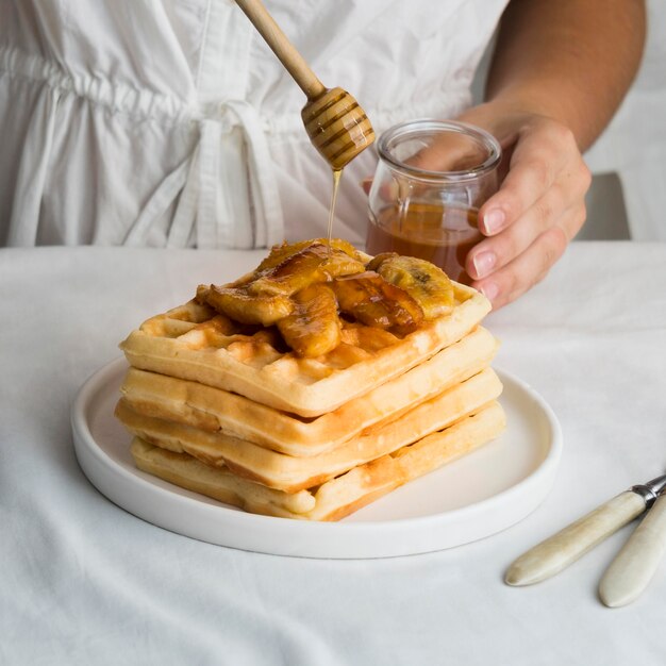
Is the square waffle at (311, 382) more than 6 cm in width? yes
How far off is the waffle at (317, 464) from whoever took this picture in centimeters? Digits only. 67.2
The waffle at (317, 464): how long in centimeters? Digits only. 16.9
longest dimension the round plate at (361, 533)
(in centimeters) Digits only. 21.3
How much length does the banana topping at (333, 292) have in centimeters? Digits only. 12.2
